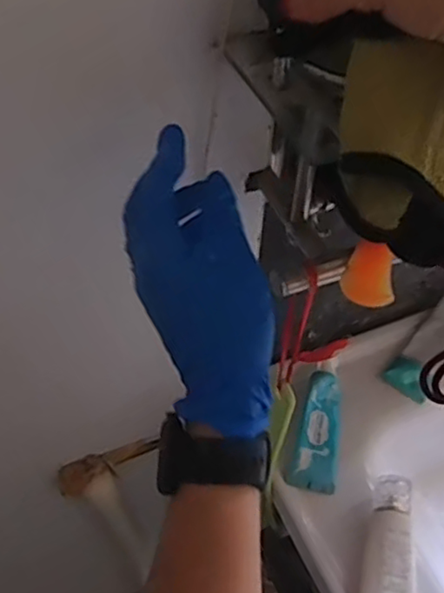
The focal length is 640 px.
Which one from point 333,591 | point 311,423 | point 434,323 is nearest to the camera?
point 333,591

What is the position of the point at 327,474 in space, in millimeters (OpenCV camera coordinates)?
(104, 176, 617)

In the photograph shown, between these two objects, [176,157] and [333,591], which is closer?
[176,157]

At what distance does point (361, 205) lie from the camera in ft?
1.069

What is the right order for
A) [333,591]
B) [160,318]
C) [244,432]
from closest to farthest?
1. [244,432]
2. [160,318]
3. [333,591]

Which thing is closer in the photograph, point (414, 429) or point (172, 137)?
point (172, 137)

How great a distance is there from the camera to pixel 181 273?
330 mm

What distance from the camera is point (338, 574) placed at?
0.549 meters

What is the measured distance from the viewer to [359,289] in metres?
0.400

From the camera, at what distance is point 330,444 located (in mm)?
635

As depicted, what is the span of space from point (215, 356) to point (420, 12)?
0.580 ft

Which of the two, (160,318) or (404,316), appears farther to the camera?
(404,316)

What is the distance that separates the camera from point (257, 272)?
1.051ft

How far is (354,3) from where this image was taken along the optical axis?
0.297 meters

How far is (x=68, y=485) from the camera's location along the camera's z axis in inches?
26.09

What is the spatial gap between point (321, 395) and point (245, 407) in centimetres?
36.1

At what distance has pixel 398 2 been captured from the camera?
285mm

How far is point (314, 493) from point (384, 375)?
0.531ft

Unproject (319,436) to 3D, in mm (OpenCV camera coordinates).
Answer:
(98, 142, 634)

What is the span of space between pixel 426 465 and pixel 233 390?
0.491m

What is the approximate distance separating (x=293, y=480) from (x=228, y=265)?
358 mm

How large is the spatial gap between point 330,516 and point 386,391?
19.0 centimetres

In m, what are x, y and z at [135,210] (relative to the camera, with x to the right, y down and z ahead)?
(-0.045, -0.044, 0.345)
